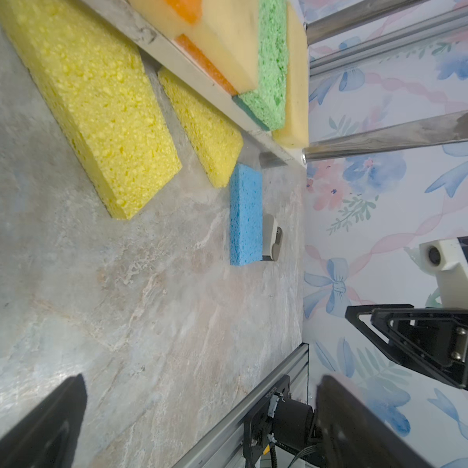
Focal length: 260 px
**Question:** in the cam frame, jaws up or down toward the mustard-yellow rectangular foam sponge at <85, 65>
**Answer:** Up

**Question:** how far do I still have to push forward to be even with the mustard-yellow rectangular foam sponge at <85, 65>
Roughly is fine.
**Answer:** Approx. 11 cm

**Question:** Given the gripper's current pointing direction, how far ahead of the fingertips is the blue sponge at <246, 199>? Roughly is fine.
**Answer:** Approx. 27 cm

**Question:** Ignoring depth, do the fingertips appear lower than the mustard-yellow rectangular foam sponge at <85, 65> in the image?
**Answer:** Yes

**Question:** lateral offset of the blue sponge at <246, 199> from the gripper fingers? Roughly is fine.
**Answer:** Right by 6 cm

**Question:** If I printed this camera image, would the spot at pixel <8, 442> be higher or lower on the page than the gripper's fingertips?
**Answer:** Lower

